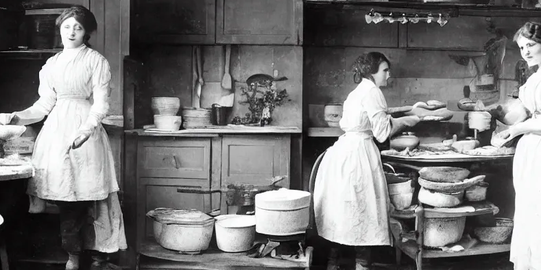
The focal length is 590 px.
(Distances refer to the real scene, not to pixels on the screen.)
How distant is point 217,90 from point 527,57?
2.89 metres

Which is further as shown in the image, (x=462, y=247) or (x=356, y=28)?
(x=356, y=28)

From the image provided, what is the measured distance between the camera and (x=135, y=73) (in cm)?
551

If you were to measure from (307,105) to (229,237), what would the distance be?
1966mm

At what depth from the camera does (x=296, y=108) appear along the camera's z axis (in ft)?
19.0

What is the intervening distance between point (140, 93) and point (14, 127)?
5.51 feet

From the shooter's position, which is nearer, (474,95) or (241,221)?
(241,221)

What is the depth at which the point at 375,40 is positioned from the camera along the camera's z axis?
19.4 ft

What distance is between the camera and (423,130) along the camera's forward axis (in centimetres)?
598

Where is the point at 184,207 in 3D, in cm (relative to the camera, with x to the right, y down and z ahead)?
(-81, 69, 554)

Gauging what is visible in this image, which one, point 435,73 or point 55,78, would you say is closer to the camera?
point 55,78

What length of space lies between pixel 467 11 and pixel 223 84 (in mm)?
2458

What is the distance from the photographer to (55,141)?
433 cm

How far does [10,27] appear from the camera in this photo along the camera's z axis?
4.97 m

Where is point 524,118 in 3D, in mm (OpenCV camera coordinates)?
(1886, -125, 4427)

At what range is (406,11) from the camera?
5646 millimetres

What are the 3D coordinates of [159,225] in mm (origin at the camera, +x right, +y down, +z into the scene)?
(-852, 691, 4468)

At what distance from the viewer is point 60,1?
524 centimetres

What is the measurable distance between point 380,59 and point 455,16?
4.68 feet

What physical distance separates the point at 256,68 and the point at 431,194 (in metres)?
2.10

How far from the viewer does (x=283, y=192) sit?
14.7ft
